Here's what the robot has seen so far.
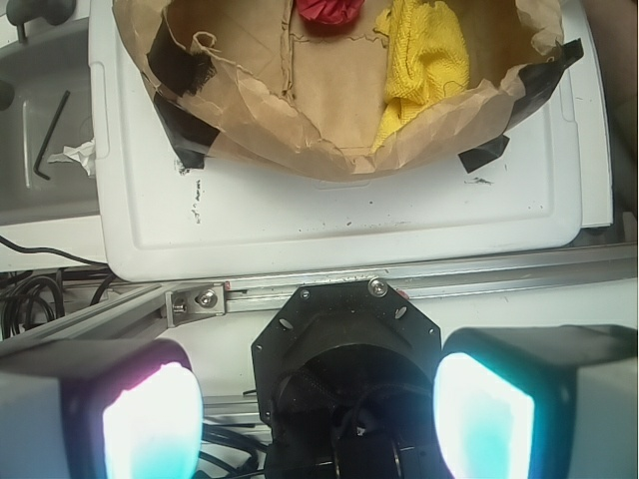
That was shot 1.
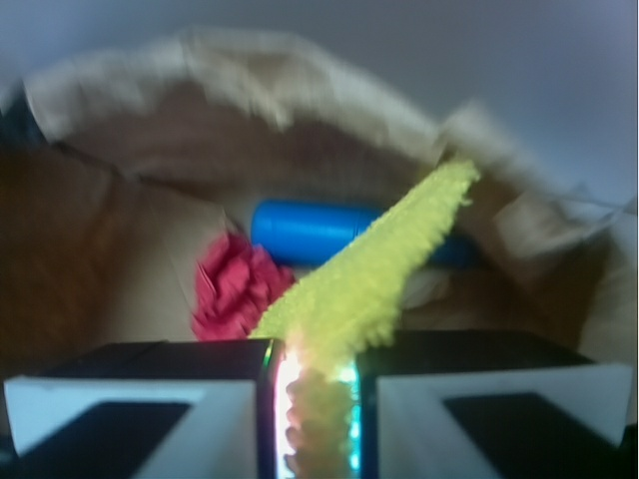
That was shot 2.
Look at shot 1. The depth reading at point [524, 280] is 0.298 m.
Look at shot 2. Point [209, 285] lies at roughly 0.161 m from the camera.
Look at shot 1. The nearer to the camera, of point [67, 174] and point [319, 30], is point [319, 30].
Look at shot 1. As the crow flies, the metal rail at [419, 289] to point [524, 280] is 0.100 m.
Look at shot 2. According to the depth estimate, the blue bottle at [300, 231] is 0.167 m from the camera.
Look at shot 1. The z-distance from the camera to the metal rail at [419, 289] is 0.300 m.
